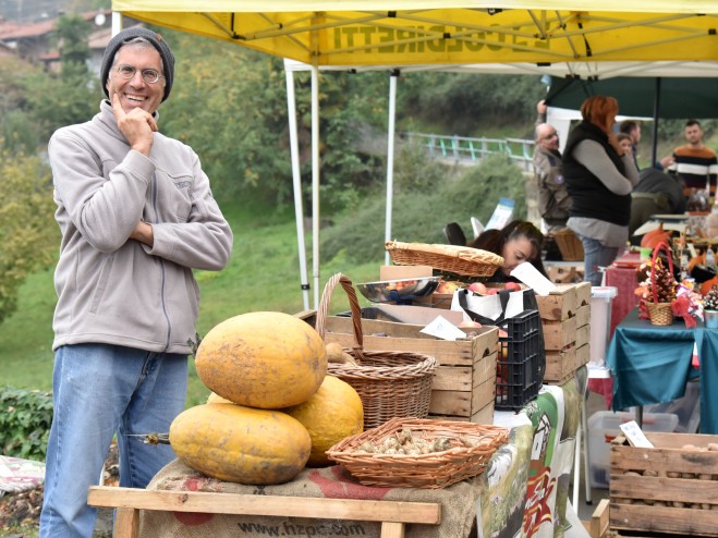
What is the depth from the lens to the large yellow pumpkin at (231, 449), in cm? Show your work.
Opposite edges: (168, 431), (310, 455)
Real span across the line of sight ≈ 29.9 cm
Apparent span = sqrt((310 - 168)^2 + (455 - 431)^2) = 144 px
Focal length ≈ 1050 px
Distance from the camera = focal length * real span / apparent span = 1050 * 29.9 / 144 = 218.0 cm
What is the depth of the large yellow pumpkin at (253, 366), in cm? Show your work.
Opposite edges: (194, 360), (326, 360)
Real span across the line of sight ≈ 27.7 cm
Apparent span = 326 - 194 = 132 px
Distance from the camera = focal length * real span / apparent span = 1050 * 27.7 / 132 = 220.3 cm
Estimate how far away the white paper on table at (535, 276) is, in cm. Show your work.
Opposite edges: (516, 266), (552, 291)
Real span across the line of sight ≈ 15.2 cm
Apparent span = sqrt((552 - 516)^2 + (291 - 266)^2) = 44 px
Distance from the camera = focal length * real span / apparent span = 1050 * 15.2 / 44 = 362.7 cm
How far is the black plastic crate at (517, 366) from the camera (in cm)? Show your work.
Opposite edges: (523, 311), (518, 410)
Real span across the line of sight ≈ 29.6 cm
Apparent span = sqrt((523 - 518)^2 + (410 - 311)^2) = 99 px
Distance from the camera = focal length * real span / apparent span = 1050 * 29.6 / 99 = 313.9 cm
